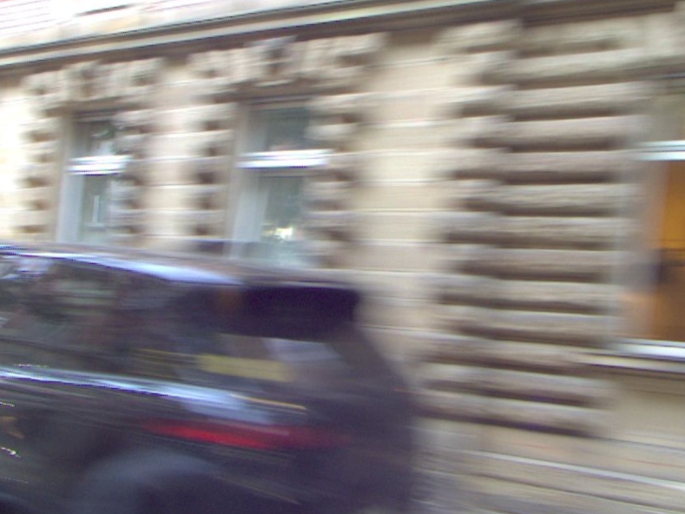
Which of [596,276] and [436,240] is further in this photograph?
[436,240]

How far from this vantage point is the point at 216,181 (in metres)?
8.20

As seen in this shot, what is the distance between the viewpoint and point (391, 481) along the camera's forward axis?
3089 millimetres

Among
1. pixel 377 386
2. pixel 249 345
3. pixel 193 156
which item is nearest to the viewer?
pixel 249 345

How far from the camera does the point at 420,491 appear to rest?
132 inches

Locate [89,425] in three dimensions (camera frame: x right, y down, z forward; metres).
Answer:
(-0.84, 0.54, 2.81)

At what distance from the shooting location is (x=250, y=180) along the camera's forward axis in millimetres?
8552

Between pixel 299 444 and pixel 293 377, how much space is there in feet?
0.75

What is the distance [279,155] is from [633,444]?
4091 mm

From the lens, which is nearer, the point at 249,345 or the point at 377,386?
the point at 249,345

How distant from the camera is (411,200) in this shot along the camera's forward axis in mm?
7169

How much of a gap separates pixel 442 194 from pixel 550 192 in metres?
0.88

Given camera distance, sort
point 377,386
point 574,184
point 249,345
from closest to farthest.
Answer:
point 249,345 < point 377,386 < point 574,184

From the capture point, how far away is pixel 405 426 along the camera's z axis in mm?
3229

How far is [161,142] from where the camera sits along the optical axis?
8692mm

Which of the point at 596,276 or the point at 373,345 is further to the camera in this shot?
the point at 596,276

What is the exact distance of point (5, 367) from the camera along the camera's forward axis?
3.05 meters

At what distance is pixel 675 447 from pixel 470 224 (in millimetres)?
2198

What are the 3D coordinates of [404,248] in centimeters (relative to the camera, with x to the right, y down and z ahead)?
(51, -5, 714)

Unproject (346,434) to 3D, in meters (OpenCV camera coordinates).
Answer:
(0.01, 0.60, 2.95)

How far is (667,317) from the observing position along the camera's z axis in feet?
27.5

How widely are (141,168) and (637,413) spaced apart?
5210 mm

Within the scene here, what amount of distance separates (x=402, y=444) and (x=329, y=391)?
50 centimetres
